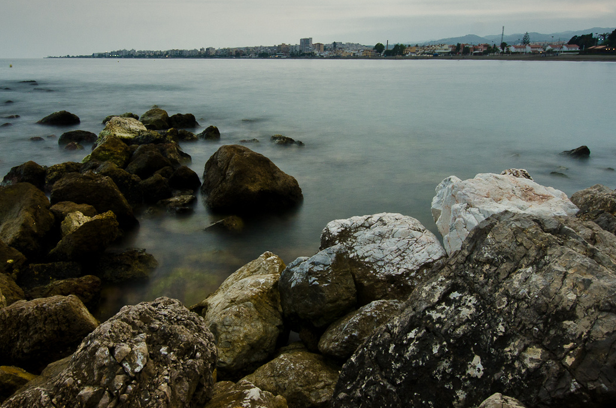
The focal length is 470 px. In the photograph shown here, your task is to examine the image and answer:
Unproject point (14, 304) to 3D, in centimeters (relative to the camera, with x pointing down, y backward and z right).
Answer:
(95, -436, -281)

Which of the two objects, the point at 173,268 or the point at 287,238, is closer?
the point at 173,268

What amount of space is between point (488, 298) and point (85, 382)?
2.24 m

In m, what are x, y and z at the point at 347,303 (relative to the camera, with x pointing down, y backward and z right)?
(1.02, -5.00, 0.39)

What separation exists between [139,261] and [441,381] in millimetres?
6150

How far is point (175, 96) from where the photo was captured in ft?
126

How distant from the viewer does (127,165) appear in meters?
12.6

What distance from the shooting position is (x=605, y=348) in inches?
96.7

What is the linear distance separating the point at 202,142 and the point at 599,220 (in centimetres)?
1531

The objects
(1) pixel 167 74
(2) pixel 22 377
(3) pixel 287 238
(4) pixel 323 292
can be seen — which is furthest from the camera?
(1) pixel 167 74

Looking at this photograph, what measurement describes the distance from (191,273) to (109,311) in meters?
1.61

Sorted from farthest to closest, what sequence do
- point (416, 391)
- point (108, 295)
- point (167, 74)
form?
point (167, 74) → point (108, 295) → point (416, 391)

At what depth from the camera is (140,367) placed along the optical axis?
8.42 ft

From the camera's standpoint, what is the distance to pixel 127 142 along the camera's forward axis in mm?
15733

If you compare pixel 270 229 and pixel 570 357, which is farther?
pixel 270 229

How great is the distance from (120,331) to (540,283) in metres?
2.36

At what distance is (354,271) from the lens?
5.41 m

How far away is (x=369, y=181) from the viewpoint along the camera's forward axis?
559 inches

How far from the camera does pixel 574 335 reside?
2519mm

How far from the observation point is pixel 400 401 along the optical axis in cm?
286

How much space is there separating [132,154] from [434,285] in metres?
12.0

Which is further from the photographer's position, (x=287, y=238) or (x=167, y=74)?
(x=167, y=74)

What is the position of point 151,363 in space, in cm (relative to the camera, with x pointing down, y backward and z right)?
(89, -264, -89)
